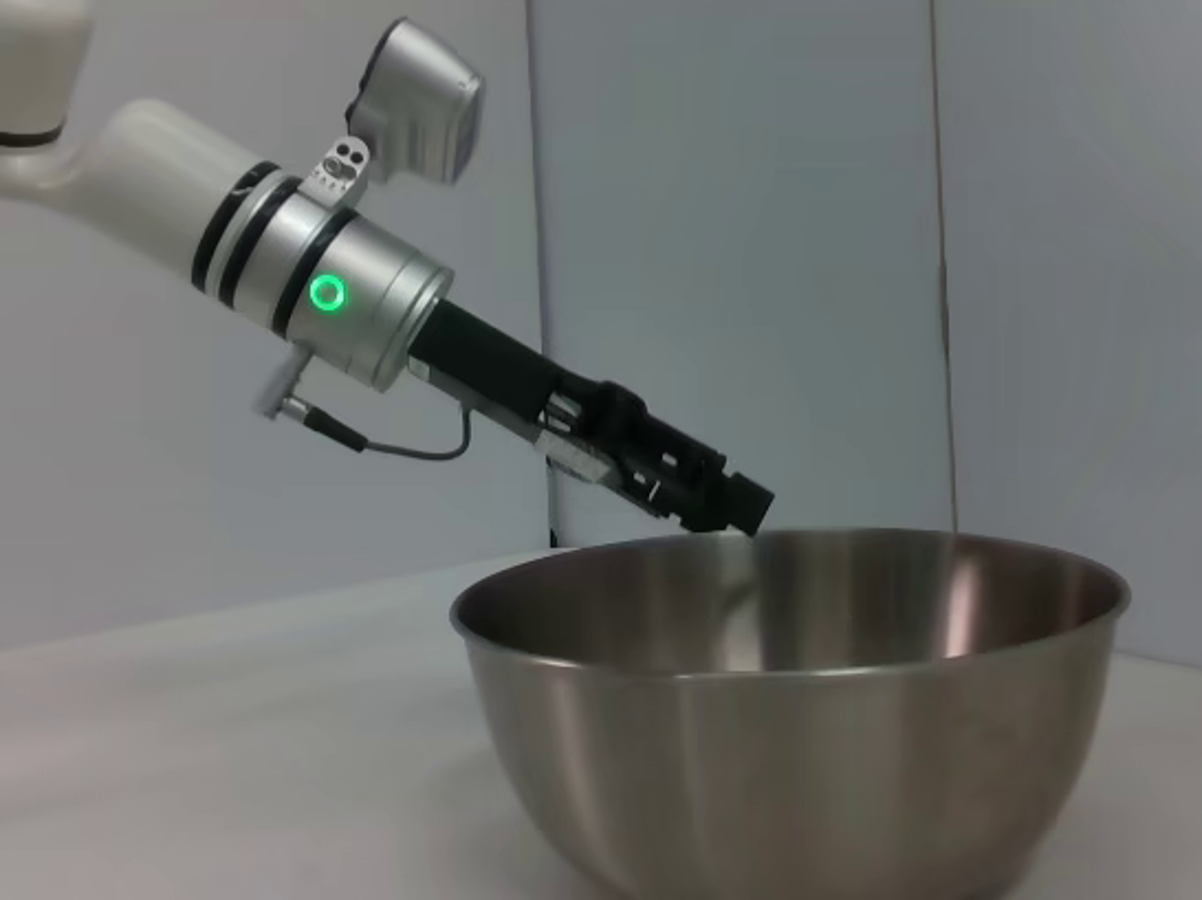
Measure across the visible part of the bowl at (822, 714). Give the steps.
Actual size ≈ 17.6 cm
Opposite edges: (487, 715), (1097, 715)
Size in pixels = 1097 − 487 = 610 px
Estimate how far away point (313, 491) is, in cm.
97.4
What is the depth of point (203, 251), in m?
0.541
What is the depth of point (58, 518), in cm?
86.5
